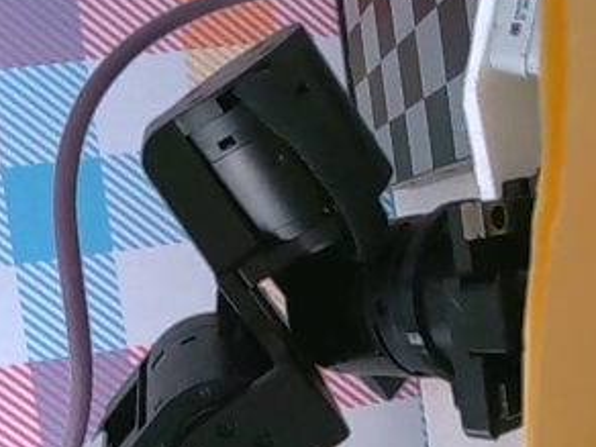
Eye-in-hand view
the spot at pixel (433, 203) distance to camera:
59.3 cm
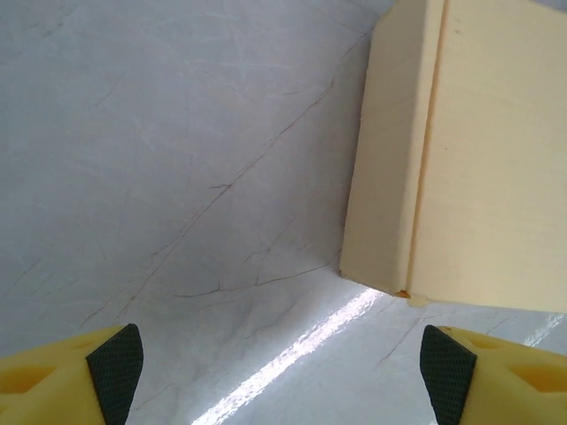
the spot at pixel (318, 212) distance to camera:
14.1 cm
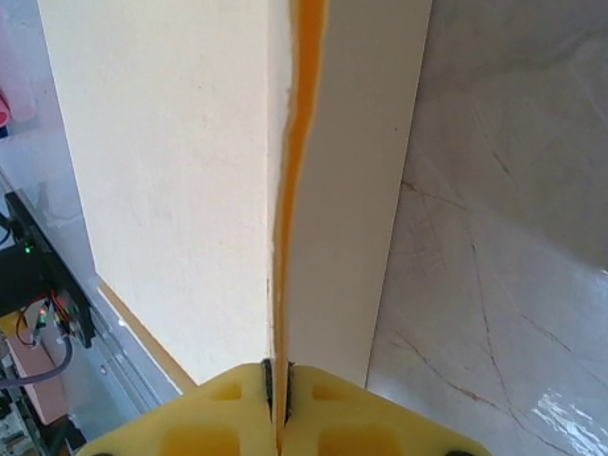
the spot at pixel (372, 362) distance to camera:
15.6 cm
